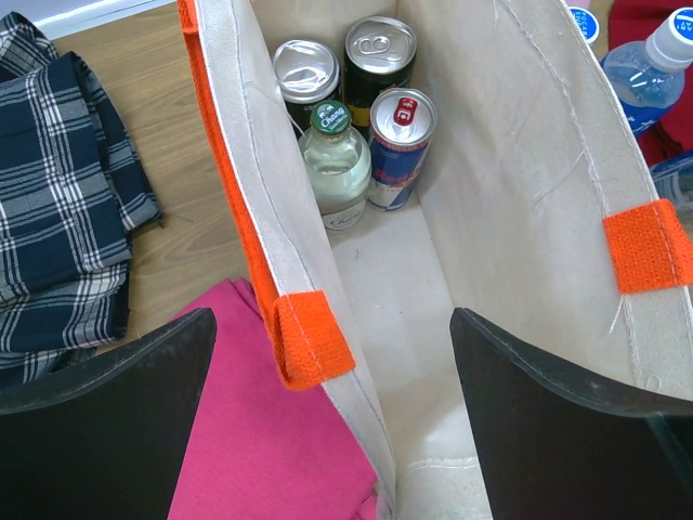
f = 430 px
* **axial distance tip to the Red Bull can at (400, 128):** 20.6 centimetres
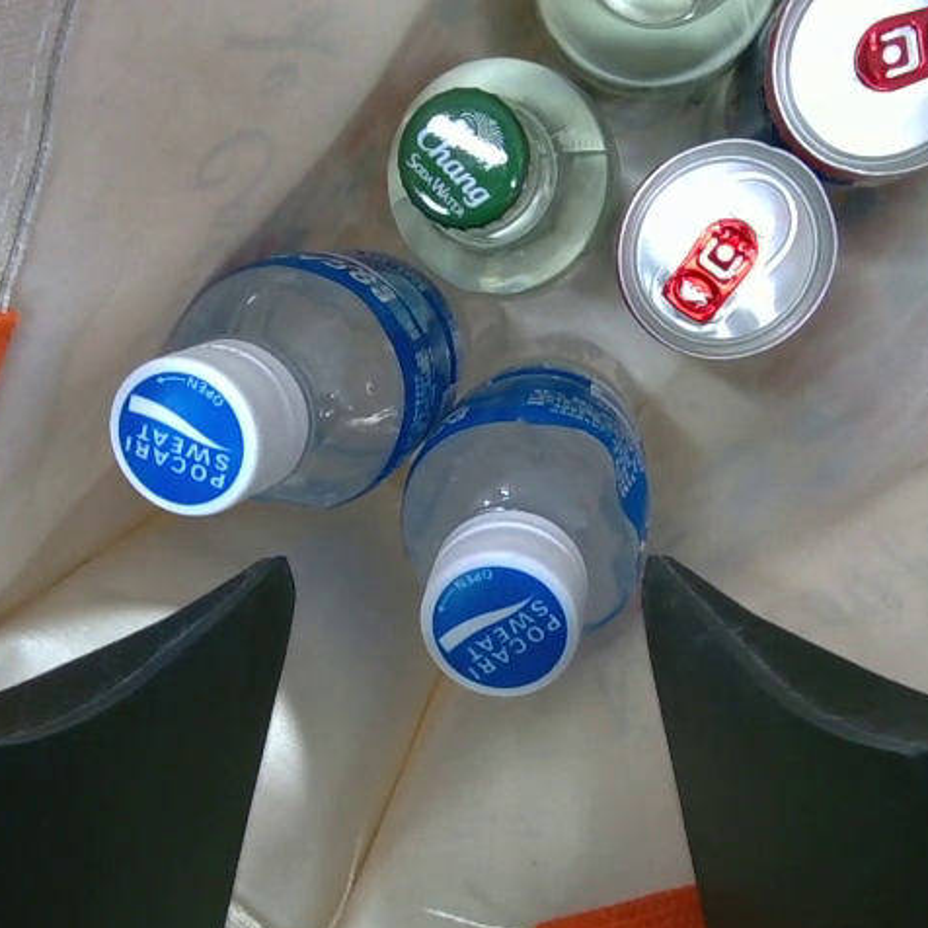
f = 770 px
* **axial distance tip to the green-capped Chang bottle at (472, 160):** 6.5 centimetres
